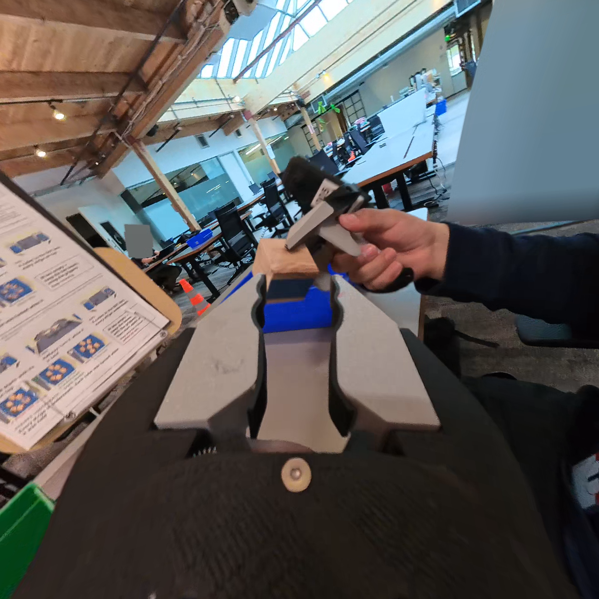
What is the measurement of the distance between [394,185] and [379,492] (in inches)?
175.06

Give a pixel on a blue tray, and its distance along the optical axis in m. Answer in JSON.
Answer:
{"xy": [298, 314], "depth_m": 0.502}

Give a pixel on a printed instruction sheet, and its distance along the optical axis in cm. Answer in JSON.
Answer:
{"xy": [65, 308], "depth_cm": 46.1}

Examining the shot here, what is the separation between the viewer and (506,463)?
55 millimetres

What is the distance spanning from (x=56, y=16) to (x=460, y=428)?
4519mm

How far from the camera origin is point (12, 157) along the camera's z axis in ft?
15.027

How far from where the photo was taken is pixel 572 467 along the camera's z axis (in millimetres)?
294

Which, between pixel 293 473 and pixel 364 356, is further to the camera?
pixel 364 356

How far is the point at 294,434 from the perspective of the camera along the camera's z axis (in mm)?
338

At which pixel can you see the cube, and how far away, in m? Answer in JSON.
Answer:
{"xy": [282, 262], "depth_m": 0.188}

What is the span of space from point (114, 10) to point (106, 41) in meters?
0.561

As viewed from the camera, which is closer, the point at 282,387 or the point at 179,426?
the point at 179,426

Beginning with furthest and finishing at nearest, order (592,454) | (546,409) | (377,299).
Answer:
(377,299)
(546,409)
(592,454)

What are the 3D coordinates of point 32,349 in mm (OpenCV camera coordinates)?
(-445, 83, 419)

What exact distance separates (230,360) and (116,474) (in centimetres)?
3.6

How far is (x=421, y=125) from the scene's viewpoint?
272.9 centimetres

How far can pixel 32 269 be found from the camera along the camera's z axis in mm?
451

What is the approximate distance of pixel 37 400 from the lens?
1.316ft

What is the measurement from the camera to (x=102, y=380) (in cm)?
45.4

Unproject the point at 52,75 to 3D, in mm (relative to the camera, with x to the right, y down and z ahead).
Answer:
(-3360, -3050, 3415)
